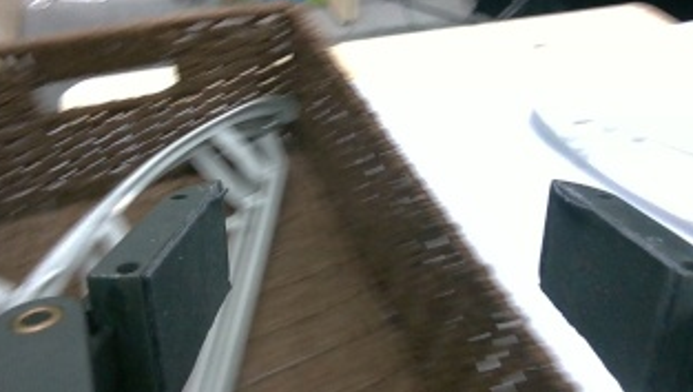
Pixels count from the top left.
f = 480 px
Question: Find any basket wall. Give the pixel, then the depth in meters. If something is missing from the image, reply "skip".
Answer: (x=399, y=244), 0.255m

